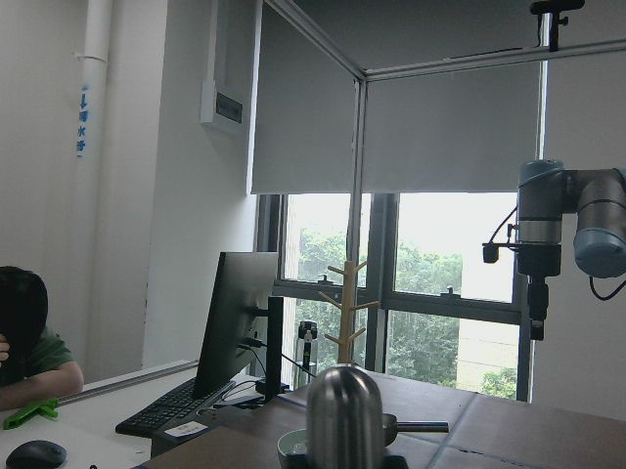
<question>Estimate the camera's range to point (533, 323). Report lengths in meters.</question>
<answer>0.808 m</answer>
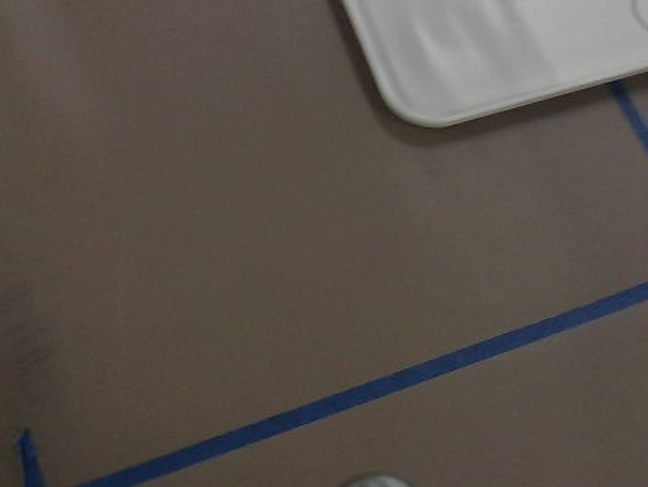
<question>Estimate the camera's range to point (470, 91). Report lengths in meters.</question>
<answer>0.421 m</answer>
